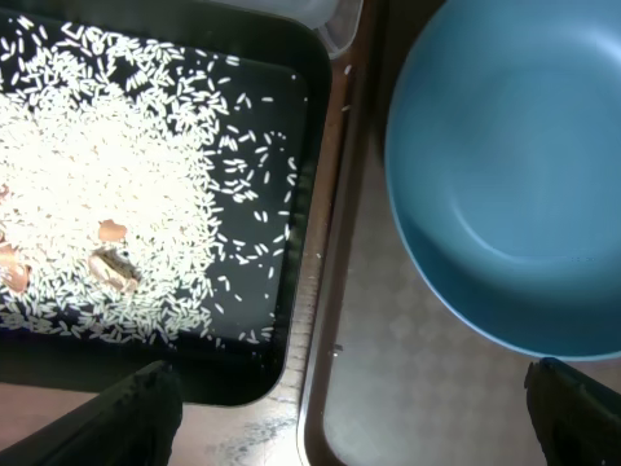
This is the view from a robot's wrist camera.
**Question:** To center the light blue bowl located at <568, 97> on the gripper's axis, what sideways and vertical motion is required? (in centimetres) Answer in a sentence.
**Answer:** The gripper is lined up with the light blue bowl located at <568, 97> once it moves 13.0 centimetres to the right and 3.5 centimetres up.

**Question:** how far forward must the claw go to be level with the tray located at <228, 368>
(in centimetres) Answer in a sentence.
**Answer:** The forward offset of the tray located at <228, 368> from the gripper's fingertips along the gripper's axis is 10.8 centimetres.

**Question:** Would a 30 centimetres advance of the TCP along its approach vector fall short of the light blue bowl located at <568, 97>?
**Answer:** No.

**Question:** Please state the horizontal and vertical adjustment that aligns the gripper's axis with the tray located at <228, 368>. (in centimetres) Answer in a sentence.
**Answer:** The alignment correction needed for the tray located at <228, 368> in the gripper's frame is 6.9 centimetres to the left and 10.0 centimetres down.

